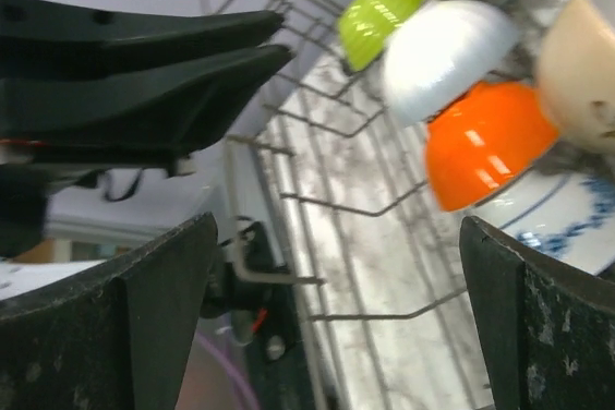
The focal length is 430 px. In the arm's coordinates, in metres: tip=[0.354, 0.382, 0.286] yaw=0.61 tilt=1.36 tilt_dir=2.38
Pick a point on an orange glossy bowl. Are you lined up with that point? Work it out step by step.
Orange glossy bowl: pixel (483, 142)
Where the gripper would land if lowered vertically: (581, 293)
Error right in the image ~ -0.004 m
Error up in the image ~ 0.086 m
Image right, in the arm's axes = (cos(yaw), sin(yaw)) = (cos(0.61), sin(0.61)) = (0.820, 0.573)
Image up, in the arm's axes = (-sin(yaw), cos(yaw)) = (-0.573, 0.820)
Move = error right * image right + error up * image up = -0.004 * (0.820, 0.573) + 0.086 * (-0.573, 0.820) = (-0.053, 0.068) m
New position = tip + move = (0.354, 0.382) + (-0.053, 0.068) = (0.301, 0.450) m
Length of the move = sqrt((-0.053)**2 + 0.068**2) = 0.086 m
Lined up (within 0.02 m)? 0.086 >= 0.02, so no
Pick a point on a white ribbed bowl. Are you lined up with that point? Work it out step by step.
White ribbed bowl: pixel (442, 51)
Where the gripper would land if lowered vertically: (581, 293)
Error right in the image ~ -0.018 m
Error up in the image ~ 0.159 m
Image right, in the arm's axes = (cos(yaw), sin(yaw)) = (cos(0.61), sin(0.61)) = (0.820, 0.573)
Image up, in the arm's axes = (-sin(yaw), cos(yaw)) = (-0.573, 0.820)
Move = error right * image right + error up * image up = -0.018 * (0.820, 0.573) + 0.159 * (-0.573, 0.820) = (-0.106, 0.120) m
New position = tip + move = (0.354, 0.382) + (-0.106, 0.120) = (0.248, 0.502) m
Length of the move = sqrt((-0.106)**2 + 0.120**2) = 0.160 m
Lined up (within 0.02 m)? 0.160 >= 0.02, so no
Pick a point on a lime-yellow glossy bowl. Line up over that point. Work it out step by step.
Lime-yellow glossy bowl: pixel (386, 2)
Where the gripper would land if lowered vertically: (581, 293)
Error right in the image ~ -0.087 m
Error up in the image ~ 0.274 m
Image right, in the arm's axes = (cos(yaw), sin(yaw)) = (cos(0.61), sin(0.61)) = (0.820, 0.573)
Image up, in the arm's axes = (-sin(yaw), cos(yaw)) = (-0.573, 0.820)
Move = error right * image right + error up * image up = -0.087 * (0.820, 0.573) + 0.274 * (-0.573, 0.820) = (-0.228, 0.175) m
New position = tip + move = (0.354, 0.382) + (-0.228, 0.175) = (0.126, 0.557) m
Length of the move = sqrt((-0.228)**2 + 0.175**2) = 0.287 m
Lined up already (within 0.02 m)? 0.287 >= 0.02, so no
